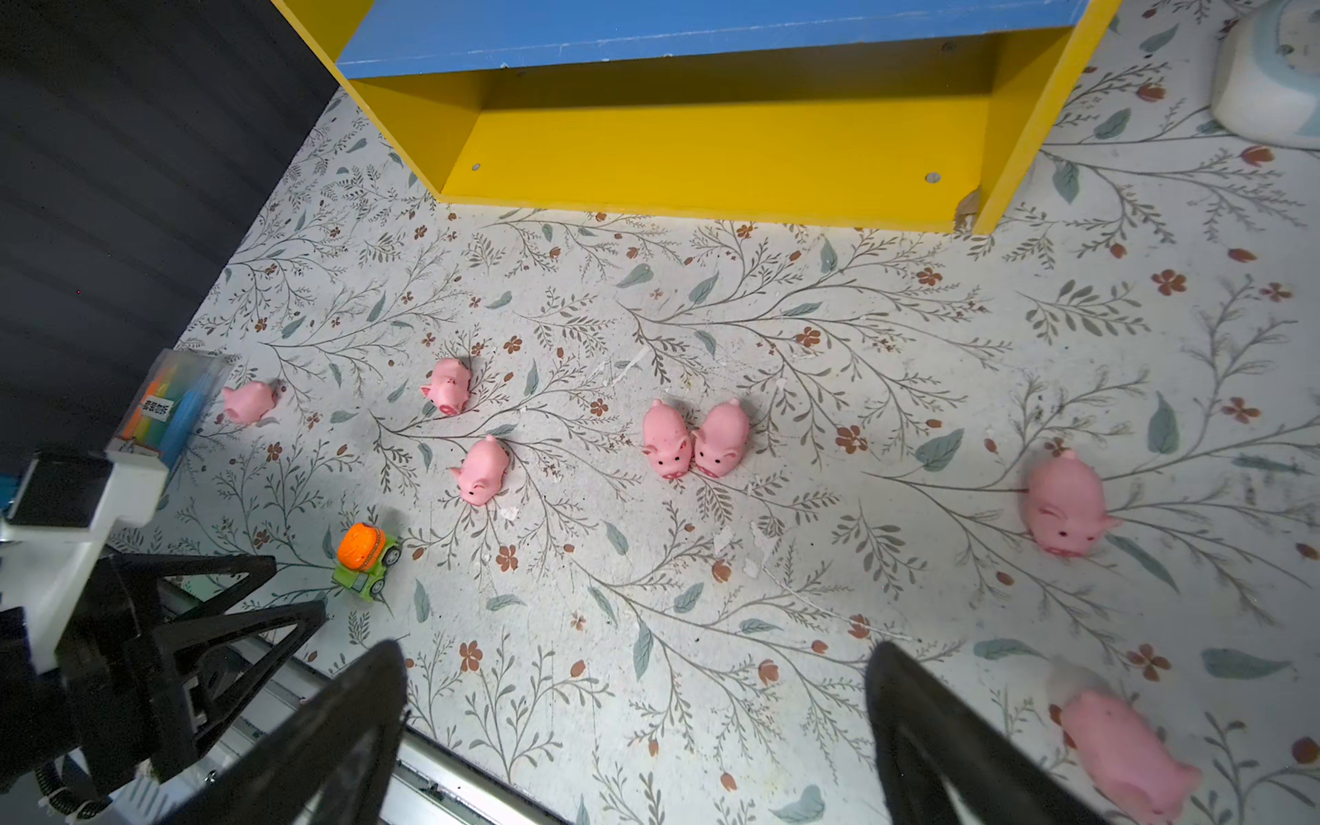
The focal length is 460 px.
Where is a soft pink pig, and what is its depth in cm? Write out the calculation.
Position in the image: (1129, 766)
Edges: (1098, 788), (1151, 730)
Span in the image = √((1151 − 1098)² + (788 − 730)²) = 79 px
Physical span ≈ 3.3 cm
Distance from the camera = focal length × physical span / span in the image = 460 × 3.3 / 79 = 19.2 cm
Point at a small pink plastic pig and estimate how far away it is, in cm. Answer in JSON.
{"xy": [1065, 517], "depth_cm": 23.4}
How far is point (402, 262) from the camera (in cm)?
48.7
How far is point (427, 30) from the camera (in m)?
0.35
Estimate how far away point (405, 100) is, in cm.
43.9
